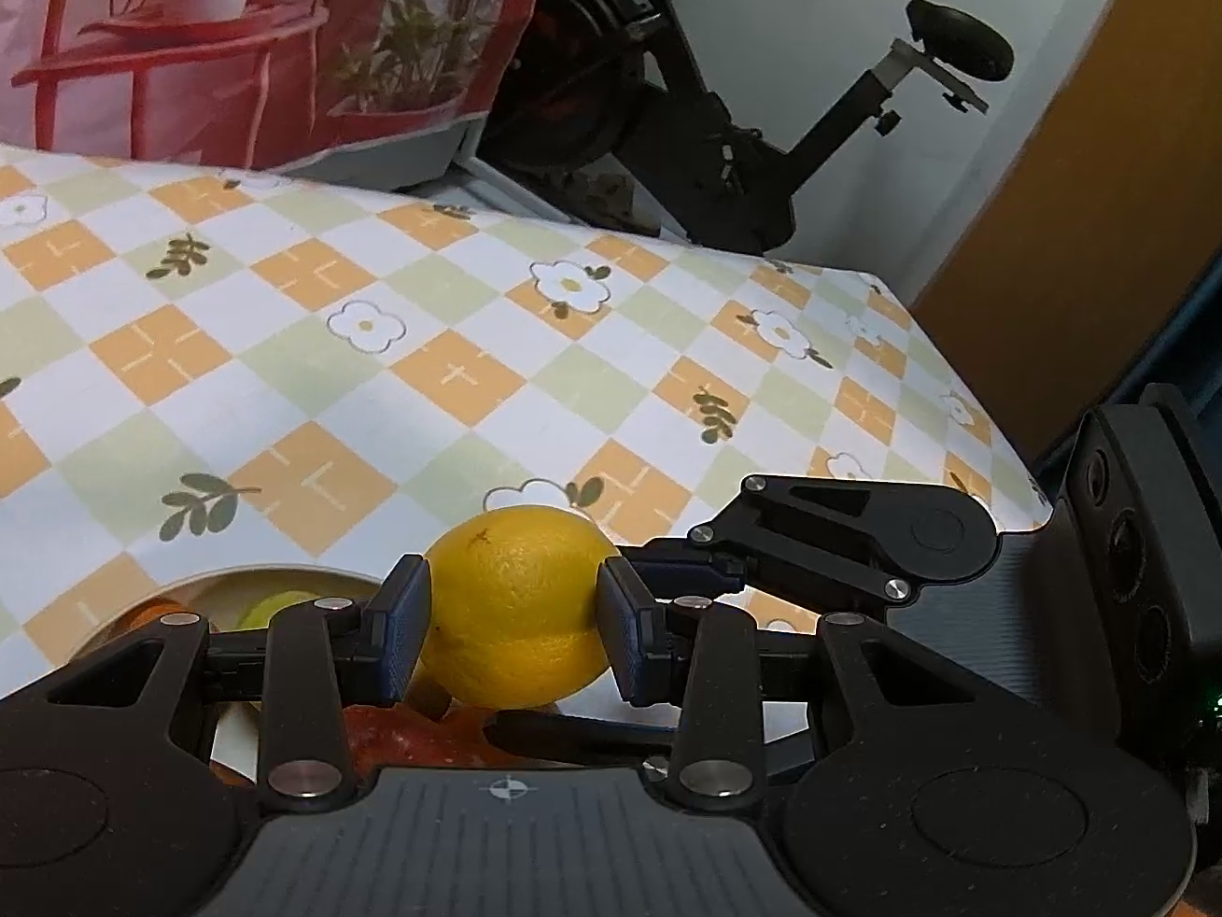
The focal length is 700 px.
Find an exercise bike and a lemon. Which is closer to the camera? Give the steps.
Exercise bike: at (578, 99), depth ≈ 130.8 cm
Lemon: at (511, 639), depth ≈ 15.0 cm
Depths: 15.0 < 130.8
Answer: lemon
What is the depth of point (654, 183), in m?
1.347
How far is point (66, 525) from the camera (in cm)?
23.9
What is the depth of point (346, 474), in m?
0.304
